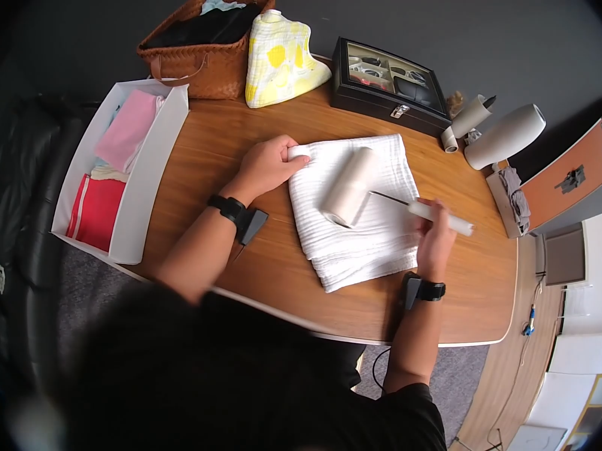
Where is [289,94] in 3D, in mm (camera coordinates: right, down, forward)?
(-28, -311, 488)

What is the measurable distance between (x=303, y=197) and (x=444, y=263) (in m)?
0.282

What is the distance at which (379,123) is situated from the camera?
53.0cm

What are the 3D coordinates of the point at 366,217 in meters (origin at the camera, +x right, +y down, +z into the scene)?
(0.122, -0.015, 0.420)

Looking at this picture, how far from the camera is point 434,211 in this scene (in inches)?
13.49

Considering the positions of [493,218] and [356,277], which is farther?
[493,218]

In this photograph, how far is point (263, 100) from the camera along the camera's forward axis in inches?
18.46

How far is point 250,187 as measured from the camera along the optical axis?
0.385 m

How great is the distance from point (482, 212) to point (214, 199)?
0.700 m

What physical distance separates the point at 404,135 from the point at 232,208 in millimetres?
468

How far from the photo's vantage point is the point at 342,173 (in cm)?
43.4

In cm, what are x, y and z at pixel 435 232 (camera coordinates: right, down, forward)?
(22.4, 1.2, 33.9)

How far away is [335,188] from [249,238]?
0.181m

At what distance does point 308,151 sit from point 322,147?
0.029 m

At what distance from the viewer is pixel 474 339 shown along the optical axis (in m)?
0.439

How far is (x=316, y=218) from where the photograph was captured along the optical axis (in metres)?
0.418

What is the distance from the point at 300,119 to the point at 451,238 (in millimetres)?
406

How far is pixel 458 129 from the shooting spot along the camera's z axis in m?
0.524

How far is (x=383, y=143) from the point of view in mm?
461
